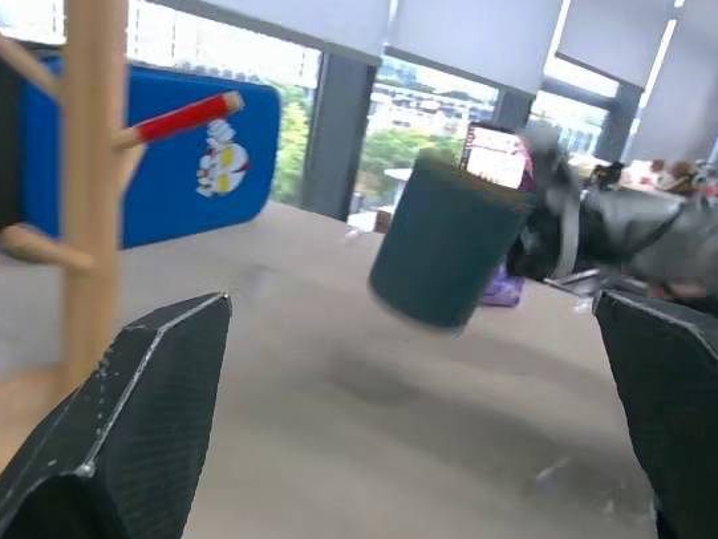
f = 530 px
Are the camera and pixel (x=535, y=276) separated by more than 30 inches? No
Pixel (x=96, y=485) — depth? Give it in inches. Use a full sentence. Pixel (x=96, y=485) is at a depth of 2.2 inches.
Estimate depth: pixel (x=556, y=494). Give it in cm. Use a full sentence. Pixel (x=556, y=494) is at a depth of 31.8 centimeters.
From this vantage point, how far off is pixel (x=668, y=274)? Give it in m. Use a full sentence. Looking through the camera, pixel (x=668, y=274) is about 0.361 meters away.
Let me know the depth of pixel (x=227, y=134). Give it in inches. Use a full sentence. Pixel (x=227, y=134) appears at a camera distance of 24.7 inches.
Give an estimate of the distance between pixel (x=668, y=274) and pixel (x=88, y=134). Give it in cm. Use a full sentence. Between pixel (x=668, y=274) and pixel (x=88, y=134), the distance is 36.4 centimeters.
